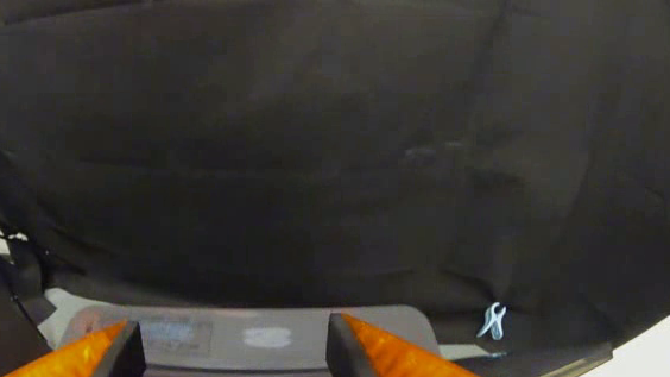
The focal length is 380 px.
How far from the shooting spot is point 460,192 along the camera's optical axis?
0.962 metres

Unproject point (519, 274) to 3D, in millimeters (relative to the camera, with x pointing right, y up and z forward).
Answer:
(606, -309, 1087)

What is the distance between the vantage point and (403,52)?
0.723 metres

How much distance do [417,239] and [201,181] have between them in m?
0.597

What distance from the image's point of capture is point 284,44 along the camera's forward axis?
672 millimetres

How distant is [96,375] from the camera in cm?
9.0

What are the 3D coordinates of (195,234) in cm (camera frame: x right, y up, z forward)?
(-35.9, -14.3, 94.8)

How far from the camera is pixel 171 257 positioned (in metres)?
1.001

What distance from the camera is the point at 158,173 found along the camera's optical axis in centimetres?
81.9

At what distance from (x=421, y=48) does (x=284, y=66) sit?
0.286 m

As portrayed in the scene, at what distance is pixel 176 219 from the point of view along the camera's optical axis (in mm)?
911

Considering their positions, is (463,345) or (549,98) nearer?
(549,98)

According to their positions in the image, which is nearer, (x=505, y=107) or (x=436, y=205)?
(x=505, y=107)

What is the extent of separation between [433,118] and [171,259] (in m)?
0.818

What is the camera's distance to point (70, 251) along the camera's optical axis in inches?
40.40

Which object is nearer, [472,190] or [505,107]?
[505,107]

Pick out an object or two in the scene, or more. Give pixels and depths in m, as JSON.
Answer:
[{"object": "small white clip", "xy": [492, 319], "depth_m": 1.167}]

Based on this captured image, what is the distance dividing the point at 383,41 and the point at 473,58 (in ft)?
0.714
